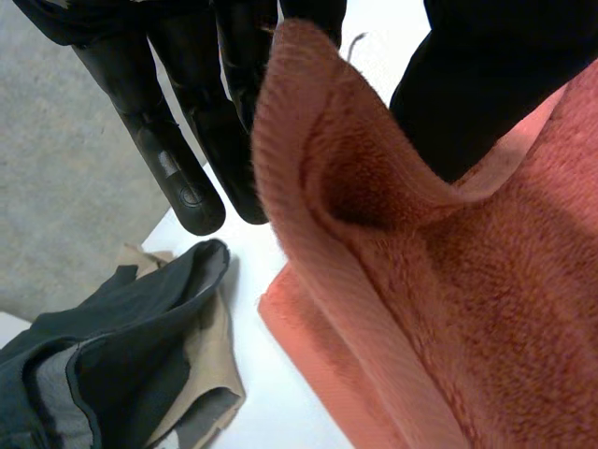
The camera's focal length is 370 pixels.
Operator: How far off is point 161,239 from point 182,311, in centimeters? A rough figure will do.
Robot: 33 cm.
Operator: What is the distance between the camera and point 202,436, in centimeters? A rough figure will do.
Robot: 21 cm.
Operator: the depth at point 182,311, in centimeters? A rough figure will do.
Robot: 24 cm.
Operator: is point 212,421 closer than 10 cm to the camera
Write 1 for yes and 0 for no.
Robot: 0
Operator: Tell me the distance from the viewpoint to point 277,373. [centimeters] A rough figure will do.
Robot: 22 cm.
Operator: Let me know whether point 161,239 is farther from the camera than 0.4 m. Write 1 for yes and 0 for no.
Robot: 1
